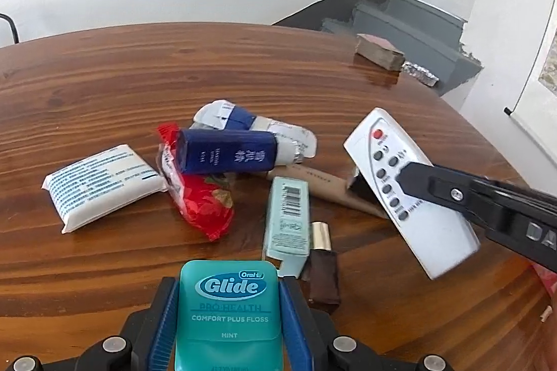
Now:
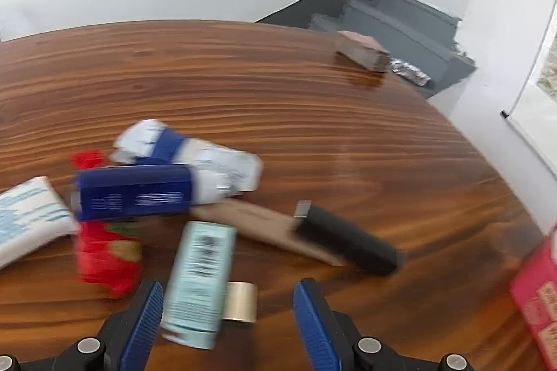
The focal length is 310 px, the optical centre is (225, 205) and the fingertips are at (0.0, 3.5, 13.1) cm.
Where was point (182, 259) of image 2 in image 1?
[275, 203]
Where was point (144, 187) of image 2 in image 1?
[241, 145]
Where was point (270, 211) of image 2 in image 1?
[328, 175]
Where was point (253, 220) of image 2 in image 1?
[318, 180]
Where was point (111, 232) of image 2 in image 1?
[209, 183]
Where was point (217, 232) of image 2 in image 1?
[297, 184]
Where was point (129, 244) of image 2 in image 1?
[227, 193]
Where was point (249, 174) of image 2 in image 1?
[310, 145]
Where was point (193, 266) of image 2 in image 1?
[285, 208]
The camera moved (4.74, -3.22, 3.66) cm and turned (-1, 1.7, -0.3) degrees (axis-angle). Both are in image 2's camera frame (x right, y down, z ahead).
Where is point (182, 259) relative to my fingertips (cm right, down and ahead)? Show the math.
In image 1: (275, 203)
Lens distortion: small
With the camera's turn undone = (275, 203) rotated by (1, -1.7, 0.3) degrees = (266, 198)
Parallax in x = 266 - 182 = 84 px
Pixels from centre = 266 - 225 = 41 px
Depth = (focal length × move right - pixels from centre × move ahead) / parallax = (310 × 4.74 - 41 × 3.66) / 84 = (1469.4 - 150.06) / 84 = 1319.34 / 84 = 15.7 cm
Right of the camera = (x - centre x) × depth / focal length = (182 - 225) × 15.7 / 310 = -2.2 cm
Down from the camera = (y - centre y) × depth / focal length = (259 - 205) × 15.7 / 310 = 2.7 cm
Offset = (right, down, depth) - fingertips = (-2.2, 2.7, 15.7) - (0.0, 3.5, 13.1) = (-2.2, -0.8, 2.6) cm
Between the fingers? no
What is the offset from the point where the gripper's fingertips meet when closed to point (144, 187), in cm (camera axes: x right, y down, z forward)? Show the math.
In image 1: (241, 145)
Lens distortion: small
With the camera's turn undone = (241, 145) rotated by (1, -1.7, 0.3) degrees = (232, 139)
Parallax in x = 232 - 144 = 88 px
Pixels from centre = 232 - 225 = 7 px
Depth = (focal length × move right - pixels from centre × move ahead) / parallax = (310 × 4.74 - 7 × 3.66) / 88 = (1469.4 - 25.62) / 88 = 1443.78 / 88 = 16.4 cm
Right of the camera = (x - centre x) × depth / focal length = (144 - 225) × 16.4 / 310 = -4.3 cm
Down from the camera = (y - centre y) × depth / focal length = (187 - 205) × 16.4 / 310 = -1.0 cm
Offset = (right, down, depth) - fingertips = (-4.3, -1.0, 16.4) - (0.0, 3.5, 13.1) = (-4.3, -4.5, 3.3) cm
Between the fingers? no
